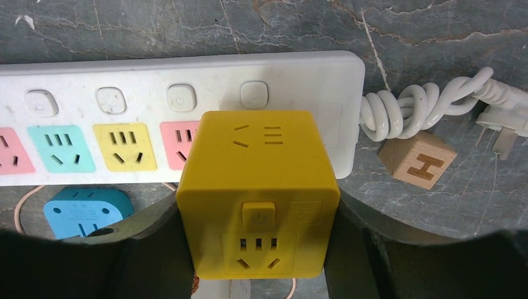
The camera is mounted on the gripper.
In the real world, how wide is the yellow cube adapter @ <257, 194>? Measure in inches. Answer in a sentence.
For the yellow cube adapter @ <257, 194>, the width is 2.3 inches.
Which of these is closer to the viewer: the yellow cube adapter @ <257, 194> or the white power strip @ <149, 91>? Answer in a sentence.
Depth-wise, of the yellow cube adapter @ <257, 194> and the white power strip @ <149, 91>, the nearer is the yellow cube adapter.
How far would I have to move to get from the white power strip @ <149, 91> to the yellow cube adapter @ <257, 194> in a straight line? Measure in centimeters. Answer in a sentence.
Going straight from the white power strip @ <149, 91> to the yellow cube adapter @ <257, 194> covers 9.8 centimeters.
